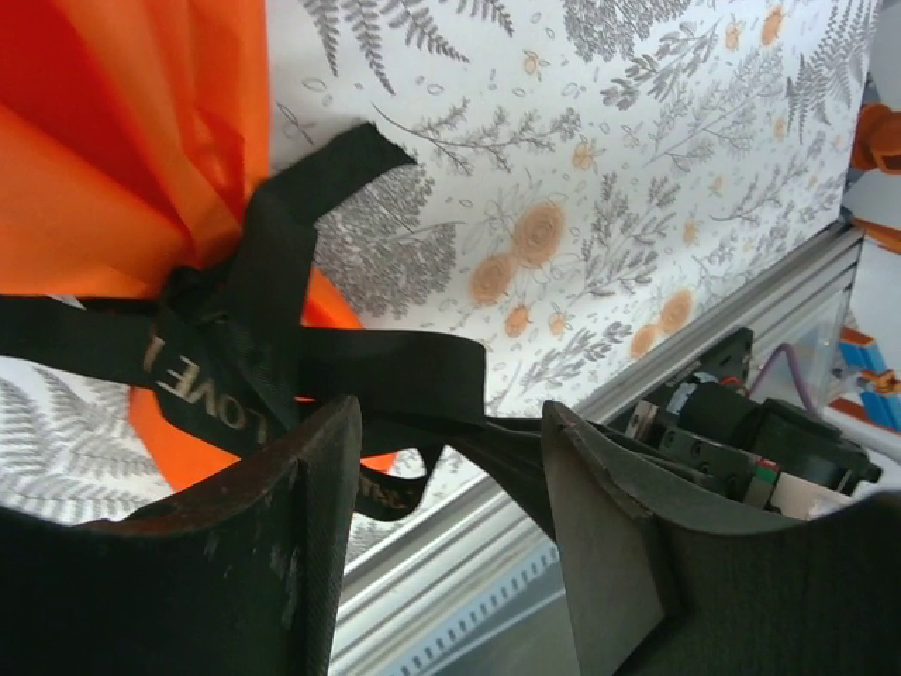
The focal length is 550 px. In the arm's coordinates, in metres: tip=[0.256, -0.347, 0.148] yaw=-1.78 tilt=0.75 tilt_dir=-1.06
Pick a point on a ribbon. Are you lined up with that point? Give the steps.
Ribbon: at (225, 351)
Where the gripper would land if lowered vertically: (398, 371)
Error right in the picture ≈ -0.043 m
Error up in the picture ≈ 0.007 m
Picture right, in the arm's axes = (cos(yaw), sin(yaw)) = (cos(-1.78), sin(-1.78)) = (-0.208, -0.978)
Picture up, in the arm's axes = (-sin(yaw), cos(yaw)) = (0.978, -0.208)
Move = error right · picture right + error up · picture up = -0.043 · (-0.208, -0.978) + 0.007 · (0.978, -0.208) = (0.016, 0.041) m
Goal = tip + move = (0.256, -0.347) + (0.016, 0.041) = (0.272, -0.306) m
Length of the move = √(0.016² + 0.041²) = 0.044 m
Lined up (within 0.02 m)? 0.044 ≥ 0.02, so no
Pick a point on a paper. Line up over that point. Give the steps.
Paper: at (125, 155)
Where the gripper would land if lowered vertically: (398, 371)
Error right in the picture ≈ -0.058 m
Error up in the picture ≈ 0.064 m
Picture right, in the arm's axes = (cos(yaw), sin(yaw)) = (cos(-1.78), sin(-1.78)) = (-0.208, -0.978)
Picture up, in the arm's axes = (-sin(yaw), cos(yaw)) = (0.978, -0.208)
Move = error right · picture right + error up · picture up = -0.058 · (-0.208, -0.978) + 0.064 · (0.978, -0.208) = (0.075, 0.043) m
Goal = tip + move = (0.256, -0.347) + (0.075, 0.043) = (0.331, -0.304) m
Length of the move = √(0.075² + 0.043²) = 0.086 m
Lined up before moving (within 0.02 m)? 0.086 ≥ 0.02, so no
